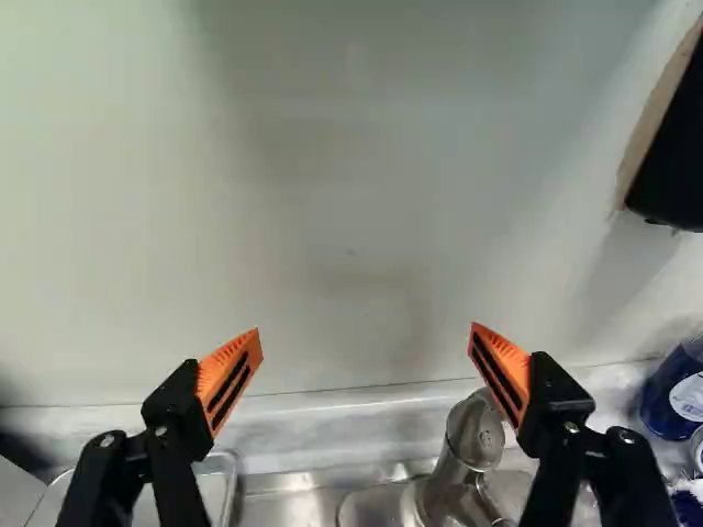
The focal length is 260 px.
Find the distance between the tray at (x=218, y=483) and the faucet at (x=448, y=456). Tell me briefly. roughly 301 millimeters
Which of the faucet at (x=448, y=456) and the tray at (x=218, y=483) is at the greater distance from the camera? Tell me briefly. I think the tray.
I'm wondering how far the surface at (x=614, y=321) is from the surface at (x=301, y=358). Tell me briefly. About 398 millimeters apart.
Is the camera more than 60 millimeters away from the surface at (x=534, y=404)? yes
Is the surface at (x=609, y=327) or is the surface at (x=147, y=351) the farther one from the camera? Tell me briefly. The surface at (x=609, y=327), I'd say.
